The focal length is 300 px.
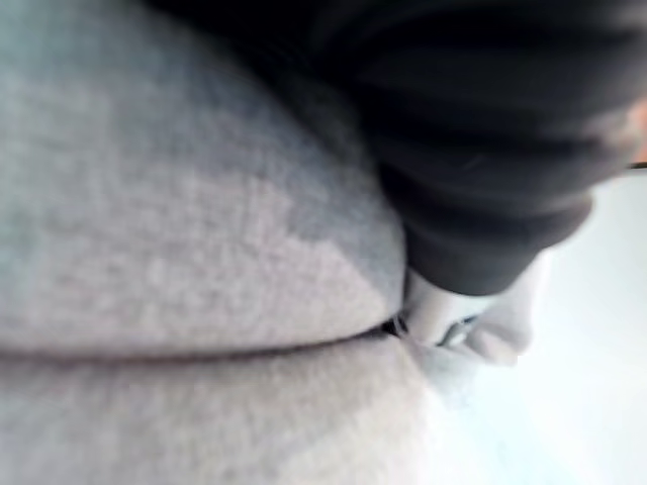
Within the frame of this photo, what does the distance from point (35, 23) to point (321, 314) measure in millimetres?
68

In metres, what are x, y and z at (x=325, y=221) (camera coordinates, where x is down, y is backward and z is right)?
(-0.007, -0.067, -0.001)

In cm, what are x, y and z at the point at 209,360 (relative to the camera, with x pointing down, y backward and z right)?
(2.3, -6.4, -2.5)

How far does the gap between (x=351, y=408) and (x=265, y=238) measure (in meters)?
0.046

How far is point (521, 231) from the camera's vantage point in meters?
0.066

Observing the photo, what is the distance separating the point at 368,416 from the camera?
0.248ft

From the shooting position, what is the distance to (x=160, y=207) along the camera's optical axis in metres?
0.051

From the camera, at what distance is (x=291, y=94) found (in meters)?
0.067

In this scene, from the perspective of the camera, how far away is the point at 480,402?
0.352 feet

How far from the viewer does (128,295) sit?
0.166 ft

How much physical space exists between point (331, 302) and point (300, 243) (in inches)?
0.70

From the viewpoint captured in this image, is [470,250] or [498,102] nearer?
[498,102]

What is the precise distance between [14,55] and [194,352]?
0.052m

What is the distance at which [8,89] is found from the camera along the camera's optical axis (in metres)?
0.039

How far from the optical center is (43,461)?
41 mm

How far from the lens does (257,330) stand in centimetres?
6.5

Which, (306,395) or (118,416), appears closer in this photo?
(118,416)

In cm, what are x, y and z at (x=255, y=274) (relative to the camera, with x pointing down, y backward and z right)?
(0.4, -6.1, -1.5)

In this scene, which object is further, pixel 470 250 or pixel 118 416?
pixel 470 250

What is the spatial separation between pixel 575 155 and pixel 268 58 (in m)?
0.061

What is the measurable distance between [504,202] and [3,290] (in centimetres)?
8.4
